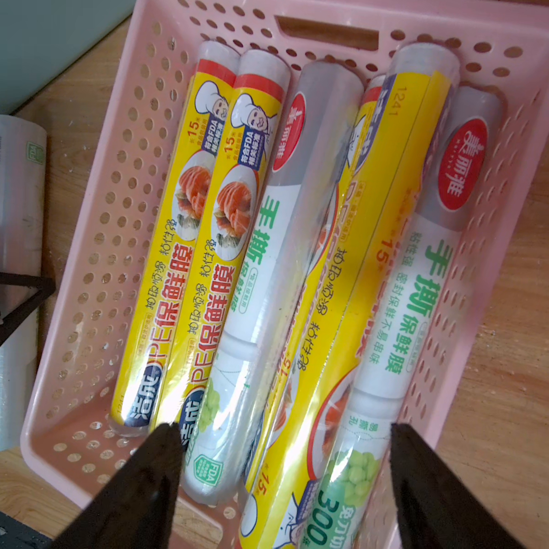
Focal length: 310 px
> If we only count the gripper's forward direction, how far is the white plastic wrap roll seen at (14, 140) from the fingertips?
A) 0.130 metres
B) 0.031 metres
C) 0.265 metres
D) 0.064 metres
C
> The pink basket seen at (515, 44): left or right of the hand?
A) right
B) left
A
> Sideways and up-down adjustment to point the claw at the white plastic wrap roll seen at (14, 140)?
A) right: 0.282 metres / up: 0.058 metres
B) left: 0.282 metres / down: 0.058 metres
C) right: 0.282 metres / down: 0.058 metres
D) left: 0.282 metres / up: 0.058 metres
D
> How far must you still advance to be level with the pink basket?
A) 0.125 metres
B) 0.053 metres
C) 0.081 metres
A
